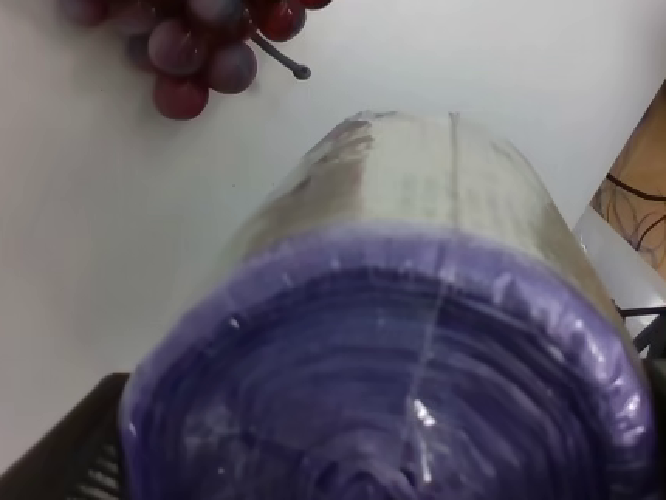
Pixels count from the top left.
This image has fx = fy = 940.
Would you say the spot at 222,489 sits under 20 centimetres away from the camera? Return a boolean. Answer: True
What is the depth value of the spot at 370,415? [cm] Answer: 9.1 centimetres from the camera.
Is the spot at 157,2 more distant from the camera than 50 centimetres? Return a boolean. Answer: False
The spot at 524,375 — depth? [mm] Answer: About 90 millimetres.
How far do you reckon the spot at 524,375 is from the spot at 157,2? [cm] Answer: Close to 25.4 centimetres.
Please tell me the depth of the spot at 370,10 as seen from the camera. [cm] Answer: Roughly 38.4 centimetres from the viewpoint.
